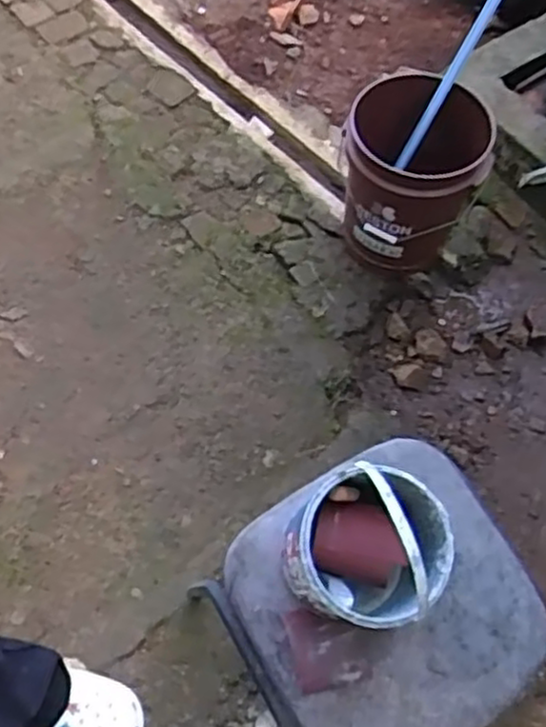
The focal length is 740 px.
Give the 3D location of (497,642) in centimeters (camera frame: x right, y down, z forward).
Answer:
(31.5, 39.1, 106.0)

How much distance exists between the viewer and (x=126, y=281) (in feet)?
5.729

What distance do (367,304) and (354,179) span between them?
321mm

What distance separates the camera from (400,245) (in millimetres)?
1652

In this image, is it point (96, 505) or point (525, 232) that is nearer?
point (96, 505)

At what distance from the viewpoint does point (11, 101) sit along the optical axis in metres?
1.969

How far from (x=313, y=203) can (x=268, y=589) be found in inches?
42.30

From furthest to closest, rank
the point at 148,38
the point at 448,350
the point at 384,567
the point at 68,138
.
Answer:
the point at 148,38, the point at 68,138, the point at 448,350, the point at 384,567

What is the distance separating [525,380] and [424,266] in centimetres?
35.2

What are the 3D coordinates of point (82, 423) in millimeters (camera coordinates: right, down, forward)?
(-415, 131, 1616)

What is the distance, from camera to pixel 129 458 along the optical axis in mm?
1587

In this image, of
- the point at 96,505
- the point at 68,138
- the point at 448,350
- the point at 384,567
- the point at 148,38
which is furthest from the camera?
the point at 148,38

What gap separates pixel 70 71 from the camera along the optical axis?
206.2cm

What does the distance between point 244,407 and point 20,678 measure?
0.715 m

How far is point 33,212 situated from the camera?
1.842m

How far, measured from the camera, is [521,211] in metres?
1.835

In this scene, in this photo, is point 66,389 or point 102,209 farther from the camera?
point 102,209

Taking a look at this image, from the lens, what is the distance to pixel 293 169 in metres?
1.952

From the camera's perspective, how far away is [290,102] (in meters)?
2.060

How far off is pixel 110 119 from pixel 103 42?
320 mm

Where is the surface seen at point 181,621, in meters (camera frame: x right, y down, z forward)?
(-0.174, 0.490, 1.430)

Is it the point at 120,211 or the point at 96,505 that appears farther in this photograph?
the point at 120,211

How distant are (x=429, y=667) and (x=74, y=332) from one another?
3.493ft
